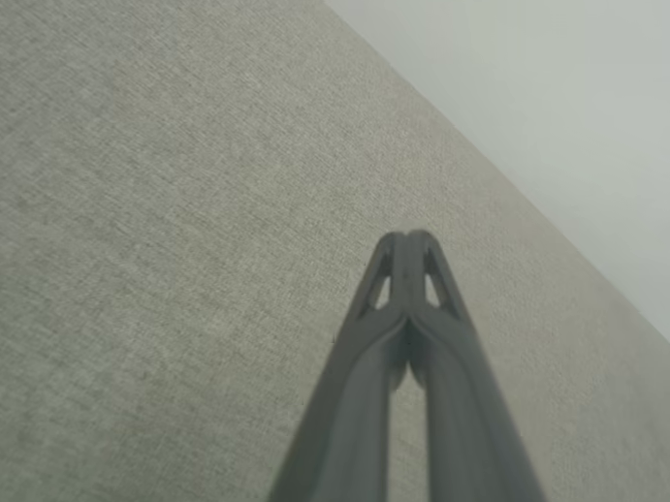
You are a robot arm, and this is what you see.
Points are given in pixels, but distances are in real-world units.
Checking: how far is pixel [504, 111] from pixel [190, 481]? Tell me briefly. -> Straight line: 0.576 metres.
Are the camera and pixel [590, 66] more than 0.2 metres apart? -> yes
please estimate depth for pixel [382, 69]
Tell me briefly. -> 0.400 metres.
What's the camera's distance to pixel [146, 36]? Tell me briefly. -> Close to 0.238 metres.
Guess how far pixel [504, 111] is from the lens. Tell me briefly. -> 0.603 metres.
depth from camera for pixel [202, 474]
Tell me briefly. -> 0.171 metres.
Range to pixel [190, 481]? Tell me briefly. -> Approximately 0.168 metres.
